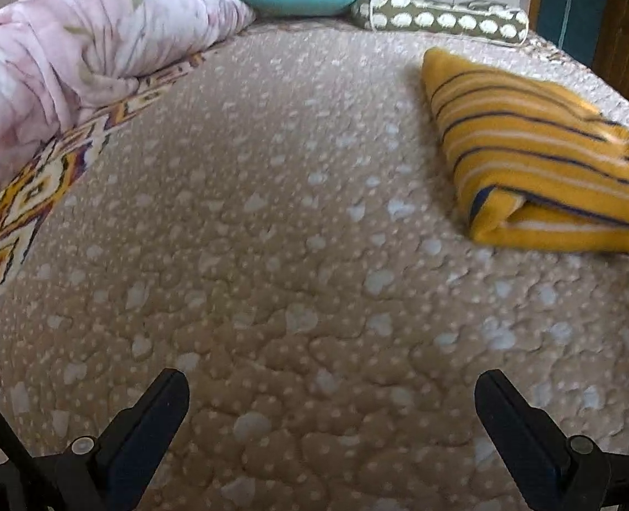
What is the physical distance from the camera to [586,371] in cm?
12.2

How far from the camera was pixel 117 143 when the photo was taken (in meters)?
0.32

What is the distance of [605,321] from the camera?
13.8cm

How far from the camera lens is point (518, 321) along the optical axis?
0.15 m

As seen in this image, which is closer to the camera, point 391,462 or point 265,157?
point 391,462

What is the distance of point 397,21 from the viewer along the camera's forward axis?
613mm

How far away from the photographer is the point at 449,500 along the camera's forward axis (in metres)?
0.10

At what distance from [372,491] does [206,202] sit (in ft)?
0.67

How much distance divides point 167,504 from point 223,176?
0.22 metres

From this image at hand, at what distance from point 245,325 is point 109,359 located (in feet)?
0.25

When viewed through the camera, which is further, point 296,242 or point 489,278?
point 296,242

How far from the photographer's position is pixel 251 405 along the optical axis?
0.13 metres

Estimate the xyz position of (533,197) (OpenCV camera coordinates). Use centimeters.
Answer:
(12.1, -3.4, 15.8)

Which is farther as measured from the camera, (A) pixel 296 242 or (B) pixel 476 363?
(A) pixel 296 242

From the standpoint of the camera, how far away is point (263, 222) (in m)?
0.21

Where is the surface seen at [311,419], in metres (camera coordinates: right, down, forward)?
(-0.002, 0.065, 0.125)

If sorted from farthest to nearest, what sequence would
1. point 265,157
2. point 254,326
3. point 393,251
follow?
point 265,157, point 393,251, point 254,326

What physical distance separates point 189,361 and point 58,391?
0.254 feet

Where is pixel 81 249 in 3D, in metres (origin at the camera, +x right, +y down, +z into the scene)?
(-0.172, -0.007, 0.207)

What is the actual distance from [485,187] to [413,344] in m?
0.09

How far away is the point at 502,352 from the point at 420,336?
41 millimetres

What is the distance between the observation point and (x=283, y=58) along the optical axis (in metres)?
0.48

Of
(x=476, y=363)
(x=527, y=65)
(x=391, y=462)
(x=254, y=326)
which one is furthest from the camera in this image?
(x=527, y=65)
